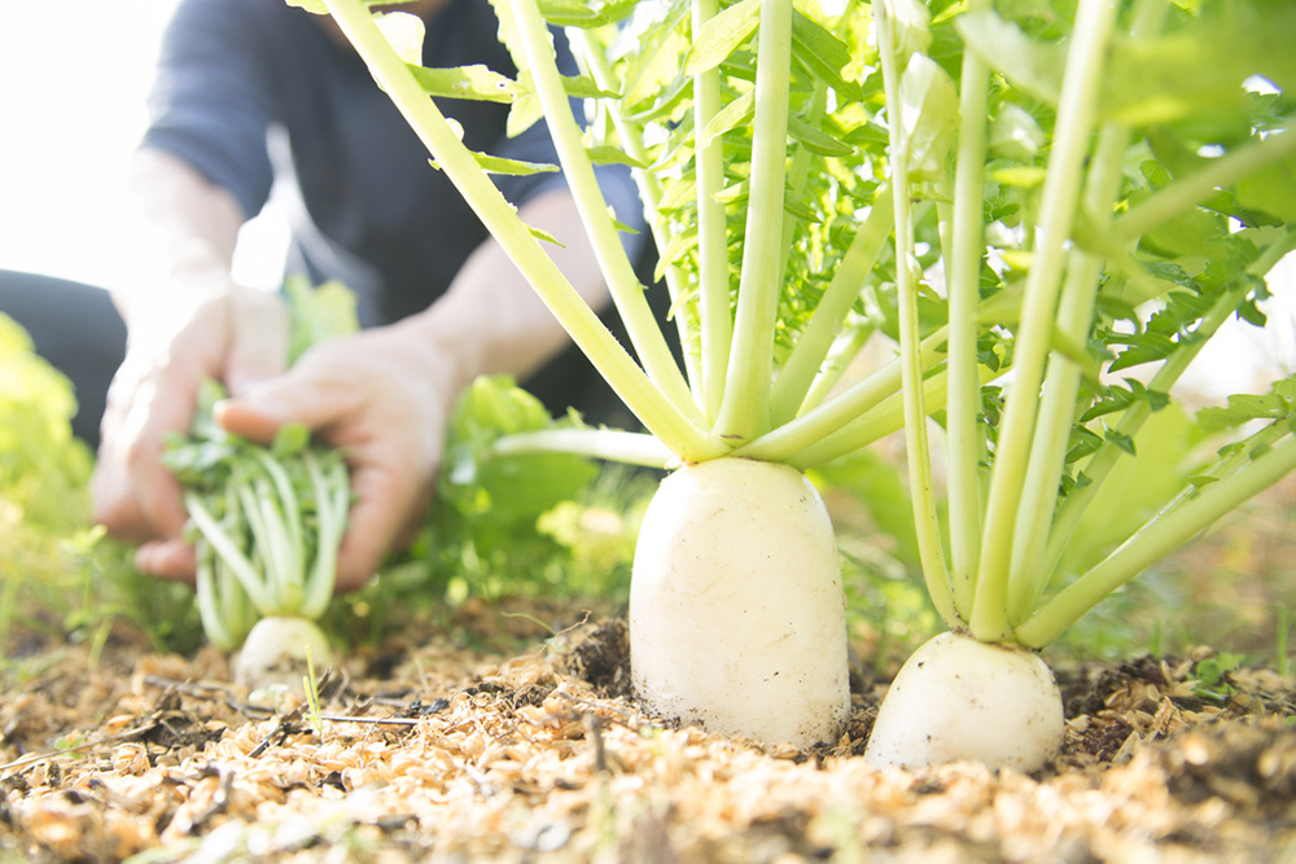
Which one's nearer, the large white radish root at pixel (741, 605) or the small radish being pulled at pixel (268, 520)? Reply in plain English.
Answer:
The large white radish root at pixel (741, 605) and the small radish being pulled at pixel (268, 520) differ in depth, and the closer of them is the large white radish root.
Estimate the large white radish root at pixel (741, 605)'s real width, not how big it looks in the image. Reply in plain English.
Answer:
Width-wise, the large white radish root at pixel (741, 605) comes in at 7.5 centimeters.
What's the length of the vector from the small radish being pulled at pixel (268, 520) to the large white radish root at pixel (741, 605)? Reply in plain English.
Answer:
From the small radish being pulled at pixel (268, 520) to the large white radish root at pixel (741, 605) it is 29.4 centimeters.
